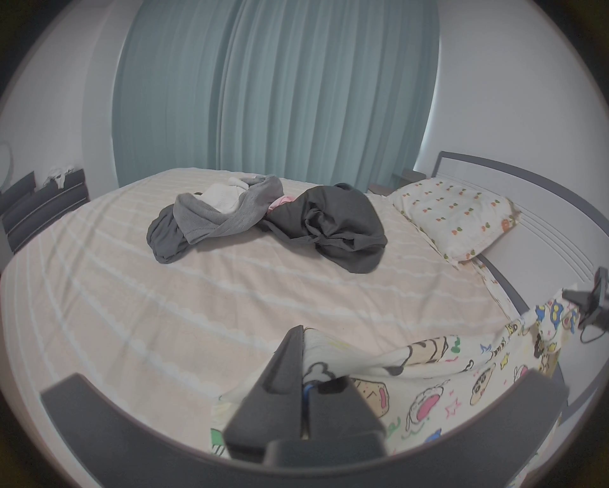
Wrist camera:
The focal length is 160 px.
* **closer to viewer the spot at (309,322) vs the spot at (371,162):** the spot at (309,322)
* **the spot at (277,222) camera distance:** 37.5 centimetres
* **the spot at (424,332) z-depth:** 21.9 centimetres
